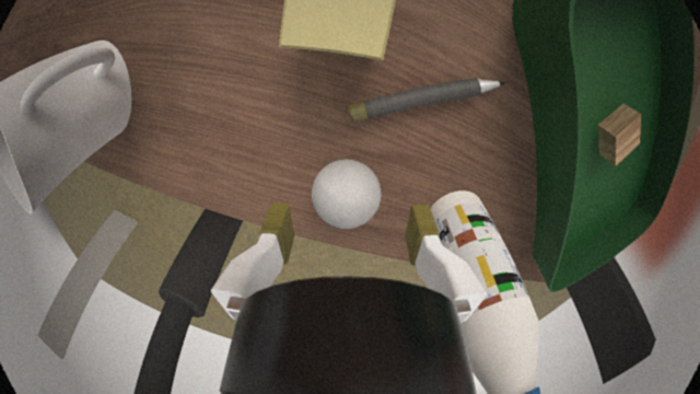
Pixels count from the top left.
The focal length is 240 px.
[INFO] camera-to-marker at (x=420, y=97) distance: 124 millimeters
[INFO] the bottle at (x=504, y=305) range from camera: 99 millimeters
[INFO] the block at (x=338, y=26) depth (from camera): 77 millimeters
[INFO] sensor-to-surface at (x=181, y=13) distance: 94 millimeters
[INFO] farther from camera (the surface at (x=547, y=245) vs the ball at (x=346, y=194)): the surface at (x=547, y=245)
[INFO] nearer to lens (the bin at (x=563, y=122) / the surface at (x=129, y=174)): the bin at (x=563, y=122)
[INFO] estimated depth of the surface at (x=465, y=145): 152 millimeters
